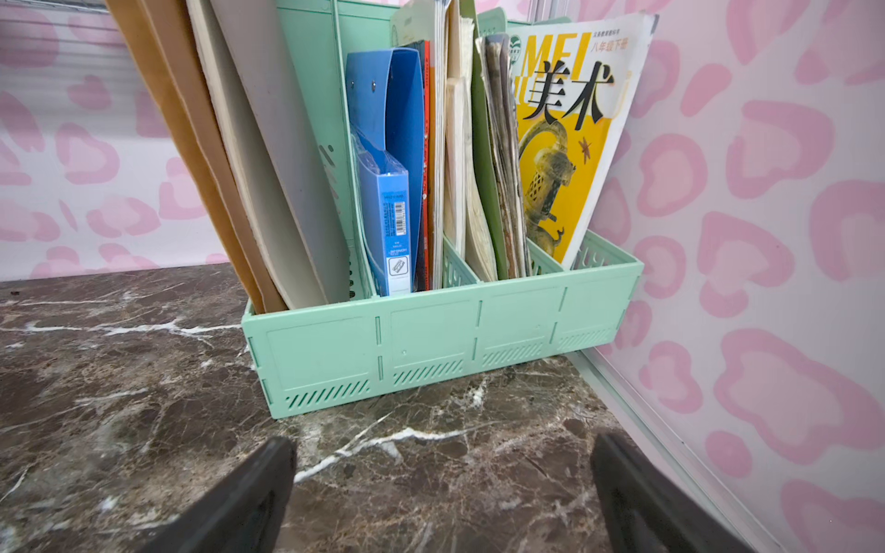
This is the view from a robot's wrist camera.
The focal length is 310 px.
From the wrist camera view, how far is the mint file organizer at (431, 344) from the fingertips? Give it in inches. 6.0 inches
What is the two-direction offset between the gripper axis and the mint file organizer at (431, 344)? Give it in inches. 0.3 inches to the left / 2.7 inches down
